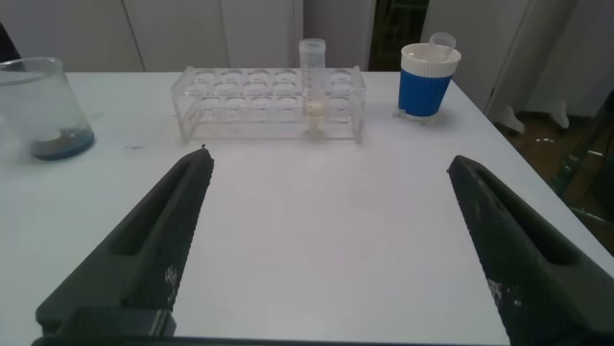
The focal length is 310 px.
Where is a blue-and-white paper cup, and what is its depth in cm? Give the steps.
Pixel: (427, 73)
Edge pixels: (427, 119), (431, 45)
Size in the image = sqrt((431 - 427)^2 + (119 - 45)^2) = 74 px
Physical size: about 10.2 cm
Distance = focal length * physical size / size in the image = 310 * 10.2 / 74 = 42.7 cm
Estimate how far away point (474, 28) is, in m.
1.380
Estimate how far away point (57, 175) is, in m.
0.364
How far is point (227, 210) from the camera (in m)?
0.318
